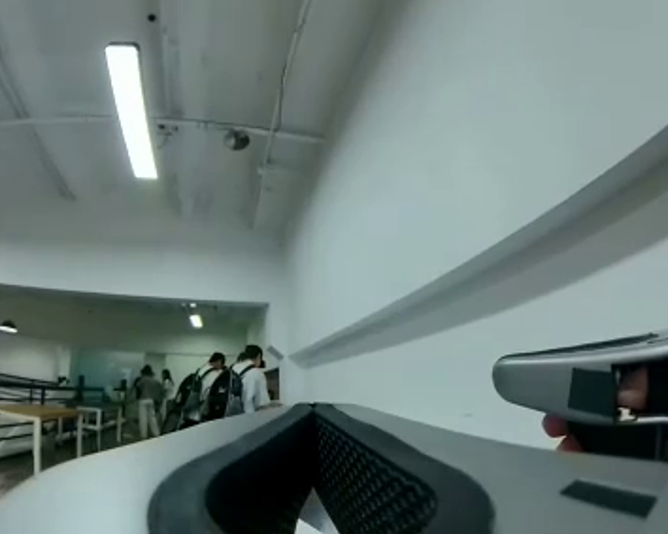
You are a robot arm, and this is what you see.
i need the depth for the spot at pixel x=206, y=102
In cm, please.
From the lens, the spot at pixel x=206, y=102 is about 202.2 centimetres away.
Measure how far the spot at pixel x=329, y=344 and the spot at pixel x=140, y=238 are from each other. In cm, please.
Straight-line distance, the spot at pixel x=329, y=344 to the spot at pixel x=140, y=238: 253.9 centimetres.
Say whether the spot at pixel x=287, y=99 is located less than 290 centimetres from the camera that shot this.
Yes
